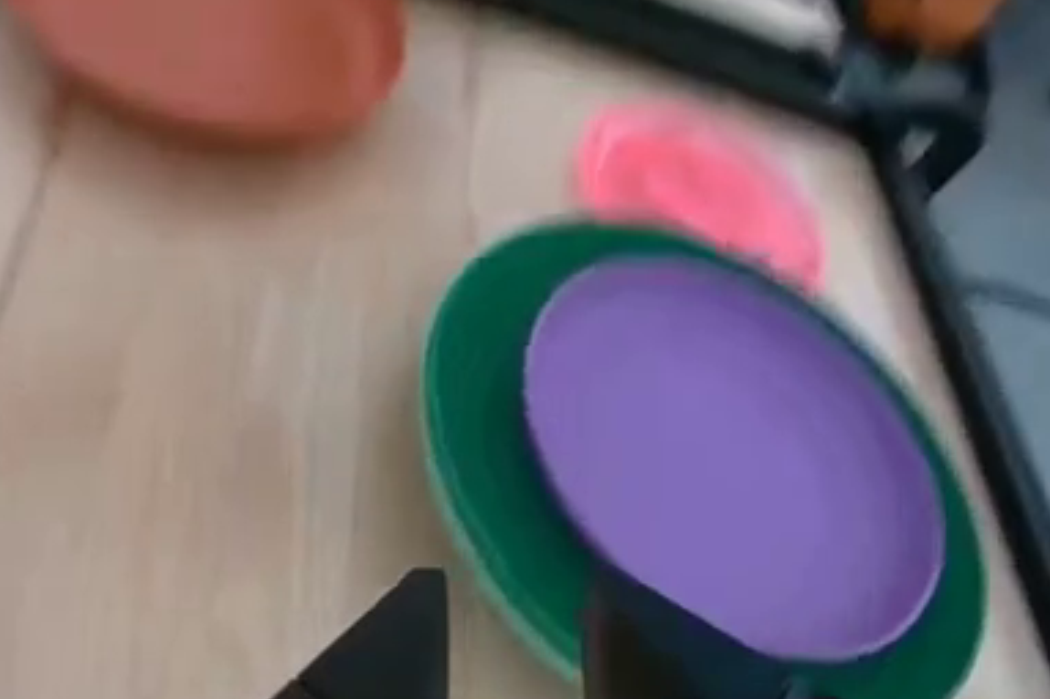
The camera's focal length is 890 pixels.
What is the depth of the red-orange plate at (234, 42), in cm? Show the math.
Actual size ~ 17.7 cm
Edges: (42, 46), (401, 46)
Size in pixels = 401 - 42 = 359 px
Depth = focal length * actual size / size in pixels = 890 * 17.7 / 359 = 43.9 cm
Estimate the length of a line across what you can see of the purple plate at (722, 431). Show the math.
Actual size ~ 18.7 cm
Edges: (535, 329), (939, 572)
Size in pixels = sqrt((939 - 535)**2 + (572 - 329)**2) = 471 px
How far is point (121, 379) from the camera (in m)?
0.34
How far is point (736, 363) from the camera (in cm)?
41.8
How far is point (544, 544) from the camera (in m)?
0.31
